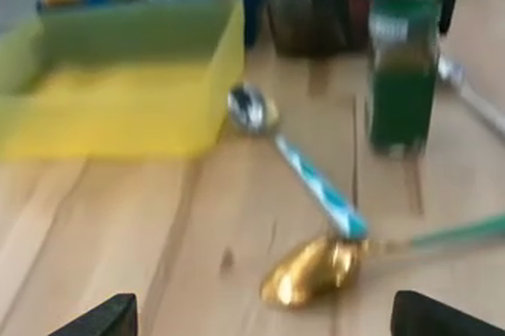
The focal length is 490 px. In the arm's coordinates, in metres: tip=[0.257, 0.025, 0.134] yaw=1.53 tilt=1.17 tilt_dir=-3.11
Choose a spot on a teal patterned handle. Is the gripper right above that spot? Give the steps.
Teal patterned handle: at (339, 207)
Where the gripper would land: below the picture
Offset right in the picture ≈ 0.046 m
Offset up in the picture ≈ 0.179 m
Picture right, in the arm's axes = (cos(yaw), sin(yaw)) = (cos(1.53), sin(1.53)) = (0.041, 0.999)
Picture up, in the arm's axes = (-sin(yaw), cos(yaw)) = (-0.999, 0.041)
Move = offset right × picture right + offset up × picture up = 0.046 × (0.041, 0.999) + 0.179 × (-0.999, 0.041) = (-0.177, 0.053) m
New position = tip + move = (0.257, 0.025) + (-0.177, 0.053) = (0.080, 0.078) m
Distance to move = √((-0.177)² + 0.053²) = 0.185 m
Lined up (within 0.02 m)? 0.185 ≥ 0.02, so no
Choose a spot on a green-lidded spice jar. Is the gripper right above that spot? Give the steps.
Green-lidded spice jar: at (403, 17)
Where the gripper would land: below the picture
Offset right in the picture ≈ 0.097 m
Offset up in the picture ≈ 0.241 m
Picture right, in the arm's axes = (cos(yaw), sin(yaw)) = (cos(1.53), sin(1.53)) = (0.041, 0.999)
Picture up, in the arm's axes = (-sin(yaw), cos(yaw)) = (-0.999, 0.041)
Move = offset right × picture right + offset up × picture up = 0.097 × (0.041, 0.999) + 0.241 × (-0.999, 0.041) = (-0.237, 0.107) m
New position = tip + move = (0.257, 0.025) + (-0.237, 0.107) = (0.020, 0.132) m
Distance to move = √((-0.237)² + 0.107²) = 0.260 m
Lined up (within 0.02 m)? 0.260 ≥ 0.02, so no
